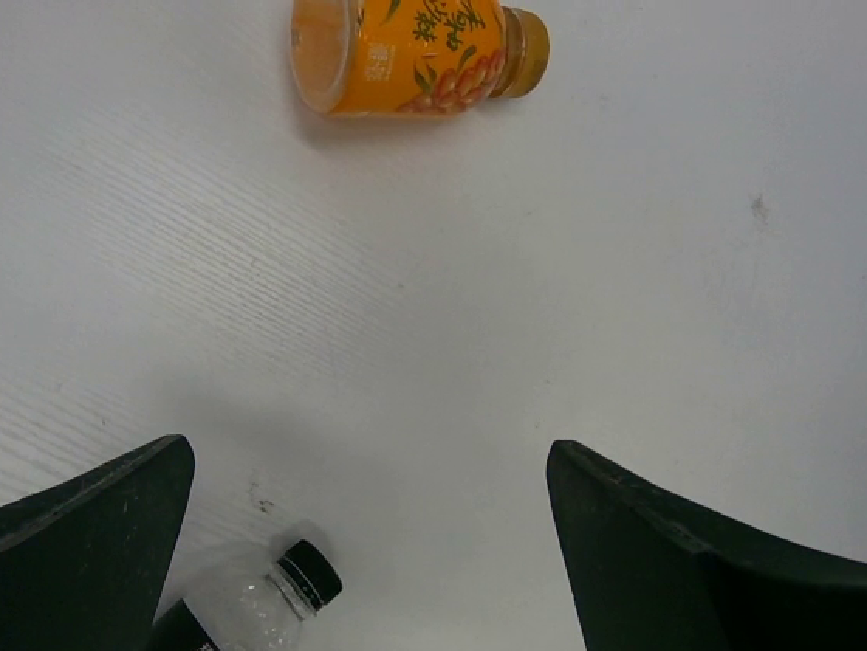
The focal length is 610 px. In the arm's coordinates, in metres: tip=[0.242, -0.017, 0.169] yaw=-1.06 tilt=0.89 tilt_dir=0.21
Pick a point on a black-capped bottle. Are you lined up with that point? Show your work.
Black-capped bottle: pixel (234, 644)
Spot straight below the gripper: (273, 403)
Gap right in the image ≈ -0.024 m
Gap up in the image ≈ -0.096 m
Image right, in the arm's axes = (cos(yaw), sin(yaw)) = (cos(-1.06), sin(-1.06)) = (0.489, -0.872)
Image up, in the arm's axes = (-sin(yaw), cos(yaw)) = (0.872, 0.489)
Move = gap right × image right + gap up × image up = -0.024 × (0.489, -0.872) + (-0.096) × (0.872, 0.489) = (-0.095, -0.026) m
Target = tip + move = (0.242, -0.017) + (-0.095, -0.026) = (0.147, -0.043) m
Length of the move = √((-0.095)² + (-0.026)²) = 0.098 m
Lined up (within 0.02 m)? 0.098 ≥ 0.02, so no
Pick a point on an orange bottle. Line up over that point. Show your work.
Orange bottle: pixel (412, 55)
Spot straight below the gripper: (273, 403)
Gap right in the image ≈ 0.045 m
Gap up in the image ≈ 0.143 m
Image right, in the arm's axes = (cos(yaw), sin(yaw)) = (cos(-1.06), sin(-1.06)) = (0.489, -0.872)
Image up, in the arm's axes = (-sin(yaw), cos(yaw)) = (0.872, 0.489)
Move = gap right × image right + gap up × image up = 0.045 × (0.489, -0.872) + 0.143 × (0.872, 0.489) = (0.147, 0.031) m
Target = tip + move = (0.242, -0.017) + (0.147, 0.031) = (0.389, 0.014) m
Length of the move = √(0.147² + 0.031²) = 0.150 m
Lined up before moving (within 0.02 m)? 0.150 ≥ 0.02, so no
